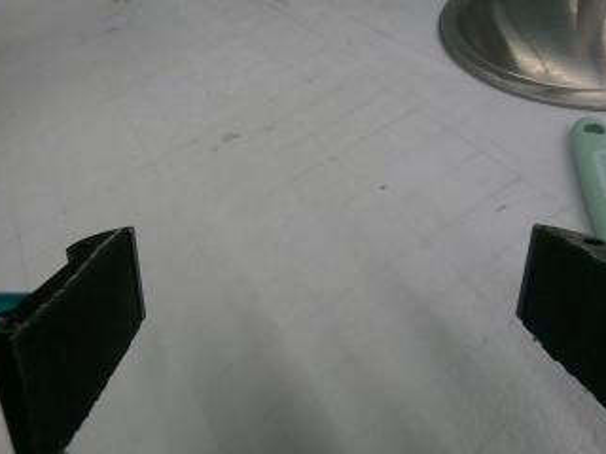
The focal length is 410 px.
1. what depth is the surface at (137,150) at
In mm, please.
214 millimetres.
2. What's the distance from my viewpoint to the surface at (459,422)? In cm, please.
11.4 centimetres.
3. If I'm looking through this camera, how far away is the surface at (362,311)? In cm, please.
13.9 centimetres.
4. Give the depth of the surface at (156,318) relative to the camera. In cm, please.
15.0 centimetres.
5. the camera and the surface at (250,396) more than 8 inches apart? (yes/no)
No.
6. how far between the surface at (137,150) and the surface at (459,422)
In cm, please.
19.0 centimetres.
